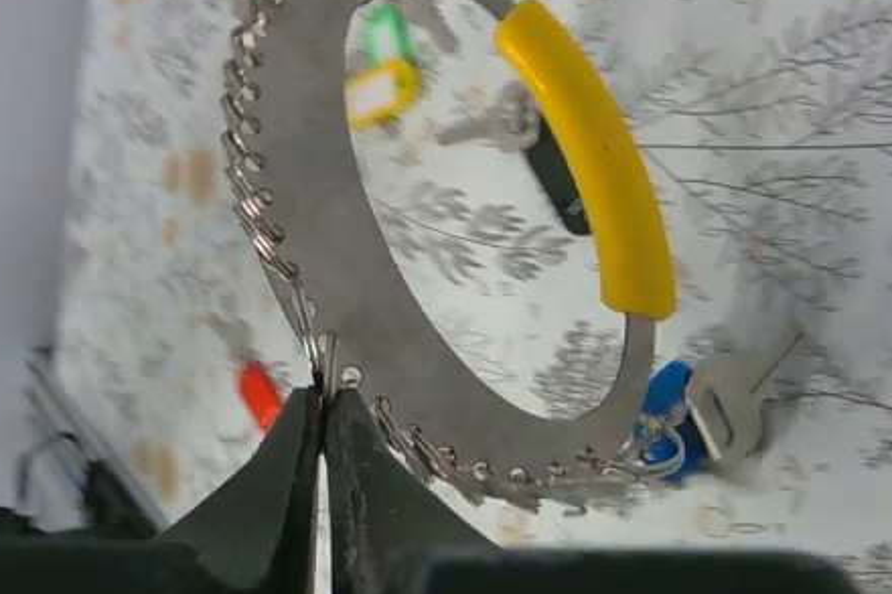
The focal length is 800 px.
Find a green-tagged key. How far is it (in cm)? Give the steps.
Location: (386, 27)
Opposite edges: (381, 2), (389, 59)
Span in the image = sqrt((389 - 381)^2 + (59 - 2)^2) = 58 px
Physical span ≈ 2.6 cm
Depth = focal length * physical span / span in the image = 800 * 2.6 / 58 = 35.9 cm
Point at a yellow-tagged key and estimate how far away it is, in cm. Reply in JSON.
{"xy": [380, 92], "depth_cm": 34.0}
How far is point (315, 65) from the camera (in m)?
0.175
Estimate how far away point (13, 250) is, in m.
0.749
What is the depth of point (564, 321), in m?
0.271
